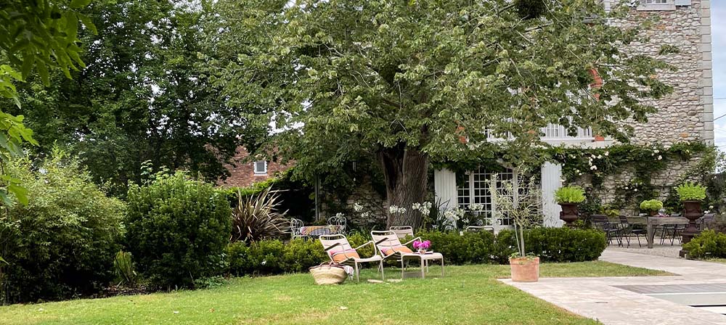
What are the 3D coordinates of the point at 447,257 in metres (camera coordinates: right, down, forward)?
(1.47, 1.66, 10.73)

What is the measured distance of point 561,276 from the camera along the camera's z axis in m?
8.96

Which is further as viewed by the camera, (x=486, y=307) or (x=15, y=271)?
(x=15, y=271)

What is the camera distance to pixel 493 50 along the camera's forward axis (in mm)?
10578

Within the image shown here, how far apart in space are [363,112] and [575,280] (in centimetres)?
433

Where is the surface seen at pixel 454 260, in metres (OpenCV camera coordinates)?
(1.61, 1.72, 10.81)

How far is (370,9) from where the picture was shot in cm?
1128

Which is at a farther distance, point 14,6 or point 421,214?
point 421,214

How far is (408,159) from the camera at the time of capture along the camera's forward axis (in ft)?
43.2

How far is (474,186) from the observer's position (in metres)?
17.1

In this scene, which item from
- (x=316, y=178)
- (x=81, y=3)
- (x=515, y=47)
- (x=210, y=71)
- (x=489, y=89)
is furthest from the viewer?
(x=316, y=178)

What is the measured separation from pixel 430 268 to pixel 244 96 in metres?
5.40

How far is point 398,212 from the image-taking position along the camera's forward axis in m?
13.1

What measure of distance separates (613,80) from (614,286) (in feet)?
17.0

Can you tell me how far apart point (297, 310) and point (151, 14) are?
12492 millimetres

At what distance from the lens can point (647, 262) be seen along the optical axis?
1055 centimetres

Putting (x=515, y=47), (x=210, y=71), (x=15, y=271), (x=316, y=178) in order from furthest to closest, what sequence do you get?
1. (x=316, y=178)
2. (x=210, y=71)
3. (x=515, y=47)
4. (x=15, y=271)

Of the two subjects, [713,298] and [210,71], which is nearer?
[713,298]

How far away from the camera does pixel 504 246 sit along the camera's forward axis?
35.9 ft

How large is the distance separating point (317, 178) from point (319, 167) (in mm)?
1806

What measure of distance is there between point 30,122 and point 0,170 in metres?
9.09

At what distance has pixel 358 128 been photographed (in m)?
11.1

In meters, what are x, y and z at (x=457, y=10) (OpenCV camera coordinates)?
(1.68, -2.72, 11.03)
